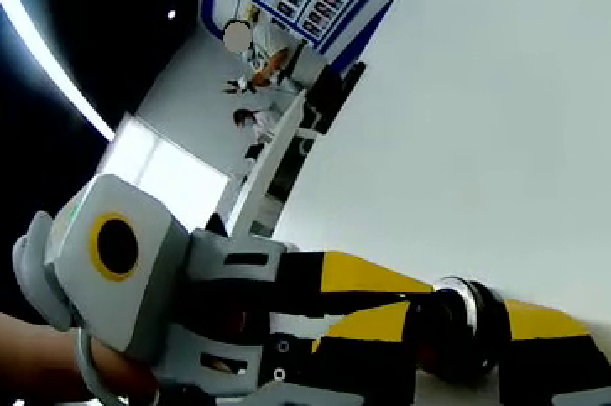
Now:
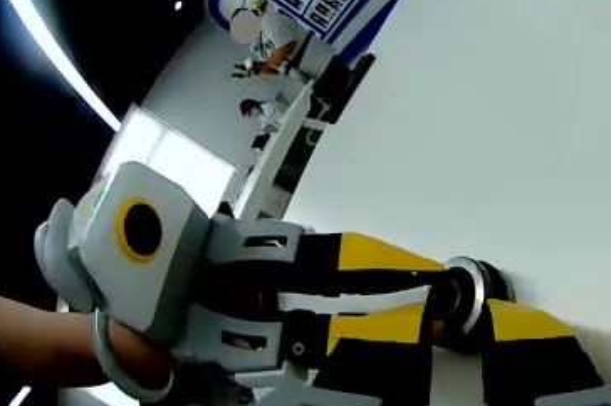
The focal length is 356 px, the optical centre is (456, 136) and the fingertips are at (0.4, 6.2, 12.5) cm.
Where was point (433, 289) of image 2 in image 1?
[418, 304]
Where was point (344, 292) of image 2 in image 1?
[328, 313]
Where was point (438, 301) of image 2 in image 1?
[424, 311]
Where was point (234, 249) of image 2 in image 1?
[214, 266]
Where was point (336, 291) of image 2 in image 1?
[320, 311]
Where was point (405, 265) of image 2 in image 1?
[391, 287]
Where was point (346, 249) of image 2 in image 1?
[329, 269]
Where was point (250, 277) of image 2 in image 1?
[231, 297]
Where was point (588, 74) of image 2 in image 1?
[582, 80]
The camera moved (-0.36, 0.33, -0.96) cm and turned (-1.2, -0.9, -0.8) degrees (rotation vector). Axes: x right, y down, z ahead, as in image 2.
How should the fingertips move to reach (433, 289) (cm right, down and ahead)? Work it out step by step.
Match in image 1: (418, 304)
Lens distortion: too large to triangulate
Estimated depth ≈ 13.9 cm
Right of the camera ≈ -0.9 cm
Down from the camera ≈ 6.4 cm
Offset = (right, down, depth) − fingertips = (-0.9, 6.4, 13.9) − (0.4, 6.2, 12.5) = (-1.3, 0.2, 1.4) cm
Would closing now pinch that exact spot? maybe
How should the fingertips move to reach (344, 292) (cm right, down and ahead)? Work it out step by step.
Match in image 1: (328, 313)
Lens distortion: too large to triangulate
Estimated depth ≈ 14.0 cm
Right of the camera ≈ -4.9 cm
Down from the camera ≈ 6.8 cm
Offset = (right, down, depth) − fingertips = (-4.9, 6.8, 14.0) − (0.4, 6.2, 12.5) = (-5.3, 0.6, 1.5) cm
Would closing now pinch that exact spot? no
